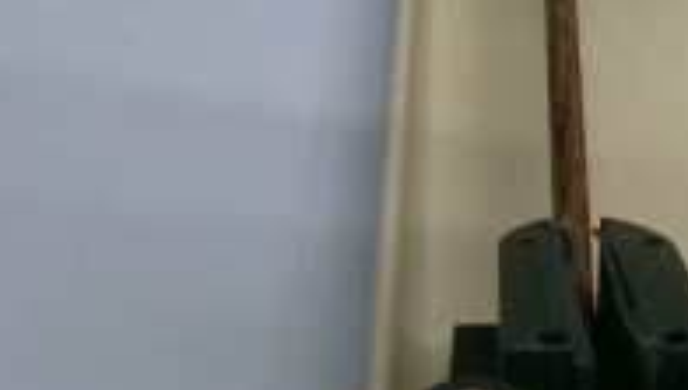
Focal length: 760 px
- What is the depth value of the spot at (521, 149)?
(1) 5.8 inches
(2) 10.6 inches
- (1) 5.8 inches
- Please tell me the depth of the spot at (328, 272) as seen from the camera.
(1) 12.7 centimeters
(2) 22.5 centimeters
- (1) 12.7 centimeters
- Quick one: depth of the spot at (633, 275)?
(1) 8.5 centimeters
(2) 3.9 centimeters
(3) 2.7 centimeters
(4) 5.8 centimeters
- (1) 8.5 centimeters
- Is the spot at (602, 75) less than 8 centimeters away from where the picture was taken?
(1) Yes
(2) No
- (2) No
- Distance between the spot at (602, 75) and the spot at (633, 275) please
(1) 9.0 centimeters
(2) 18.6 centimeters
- (1) 9.0 centimeters
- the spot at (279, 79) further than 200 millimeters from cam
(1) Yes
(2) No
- (2) No
